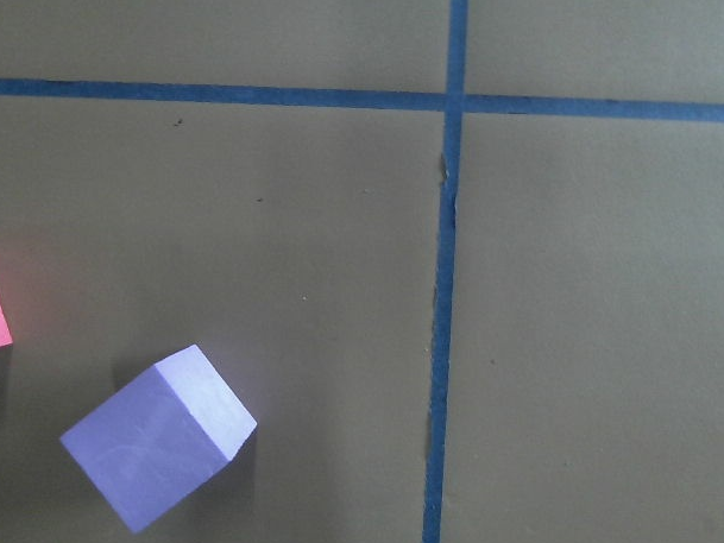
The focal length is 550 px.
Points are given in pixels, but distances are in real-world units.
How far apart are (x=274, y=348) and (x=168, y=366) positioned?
0.066m

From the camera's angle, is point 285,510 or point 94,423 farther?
point 285,510

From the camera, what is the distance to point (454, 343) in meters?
0.318

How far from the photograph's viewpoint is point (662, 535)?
317mm

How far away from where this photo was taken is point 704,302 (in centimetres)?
31.2

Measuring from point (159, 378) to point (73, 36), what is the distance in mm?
211

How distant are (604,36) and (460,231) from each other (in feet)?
0.447

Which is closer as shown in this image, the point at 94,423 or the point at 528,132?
the point at 94,423

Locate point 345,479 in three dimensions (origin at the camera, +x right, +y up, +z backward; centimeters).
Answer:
(-1.0, -12.2, -32.4)

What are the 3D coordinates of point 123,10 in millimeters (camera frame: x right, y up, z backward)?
(-139, 152, -320)

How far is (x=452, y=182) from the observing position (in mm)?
315

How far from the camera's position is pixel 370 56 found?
315 mm

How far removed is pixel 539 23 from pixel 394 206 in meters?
0.132

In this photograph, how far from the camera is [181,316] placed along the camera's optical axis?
0.325 meters

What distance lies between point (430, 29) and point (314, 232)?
0.439 ft

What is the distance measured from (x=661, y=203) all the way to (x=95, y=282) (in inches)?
13.04

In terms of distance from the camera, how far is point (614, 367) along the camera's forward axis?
12.40 inches

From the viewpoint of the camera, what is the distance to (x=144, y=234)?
0.324m

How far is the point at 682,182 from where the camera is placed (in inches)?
12.21

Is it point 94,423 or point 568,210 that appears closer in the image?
point 94,423

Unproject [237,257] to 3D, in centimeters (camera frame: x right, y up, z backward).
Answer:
(-7.3, 0.8, -32.2)
